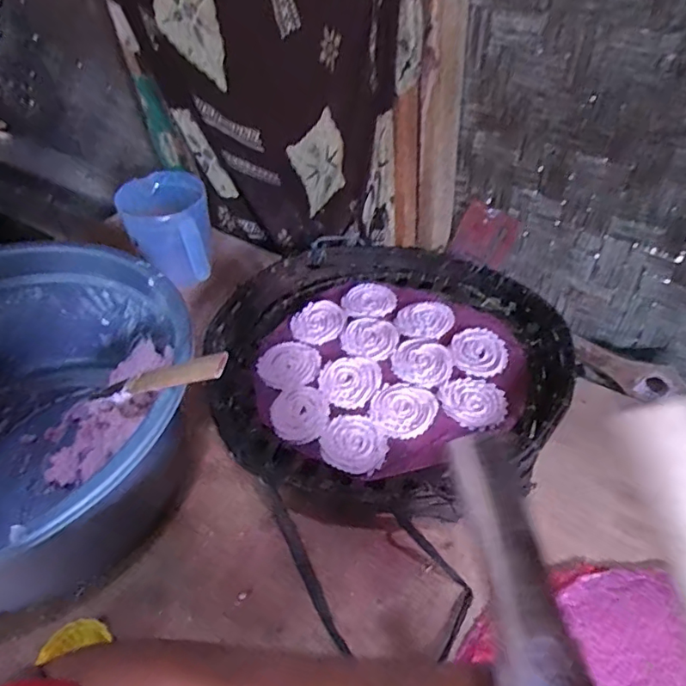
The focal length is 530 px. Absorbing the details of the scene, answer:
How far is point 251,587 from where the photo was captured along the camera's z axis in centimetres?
52.4

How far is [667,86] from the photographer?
591 millimetres

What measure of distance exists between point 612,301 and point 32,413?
82.4 cm

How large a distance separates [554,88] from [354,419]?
479 mm

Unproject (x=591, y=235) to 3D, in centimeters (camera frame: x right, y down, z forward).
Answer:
(35.5, -15.2, 75.4)

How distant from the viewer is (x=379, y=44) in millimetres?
616

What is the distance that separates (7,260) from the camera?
62.7 cm

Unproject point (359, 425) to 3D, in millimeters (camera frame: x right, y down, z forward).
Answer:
(19, 93, 592)

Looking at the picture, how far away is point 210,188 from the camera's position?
93.0 cm

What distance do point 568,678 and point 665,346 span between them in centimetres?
71.9

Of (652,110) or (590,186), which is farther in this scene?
(590,186)

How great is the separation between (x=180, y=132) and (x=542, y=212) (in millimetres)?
597

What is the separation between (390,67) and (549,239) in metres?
0.34

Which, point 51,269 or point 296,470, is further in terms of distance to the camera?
point 51,269

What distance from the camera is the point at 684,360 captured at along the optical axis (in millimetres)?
763

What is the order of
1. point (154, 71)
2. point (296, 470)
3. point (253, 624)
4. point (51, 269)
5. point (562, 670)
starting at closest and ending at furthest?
point (562, 670), point (253, 624), point (296, 470), point (51, 269), point (154, 71)

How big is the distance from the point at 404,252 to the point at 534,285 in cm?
21.9

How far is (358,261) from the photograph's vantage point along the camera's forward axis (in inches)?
32.79

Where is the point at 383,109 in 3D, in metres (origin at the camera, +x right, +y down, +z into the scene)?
(0.051, -0.289, 0.671)

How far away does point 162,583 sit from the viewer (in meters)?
0.53

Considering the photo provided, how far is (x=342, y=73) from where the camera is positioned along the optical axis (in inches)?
26.08

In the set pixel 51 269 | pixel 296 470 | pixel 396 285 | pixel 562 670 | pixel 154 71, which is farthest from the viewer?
pixel 154 71

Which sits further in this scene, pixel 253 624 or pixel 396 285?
pixel 396 285
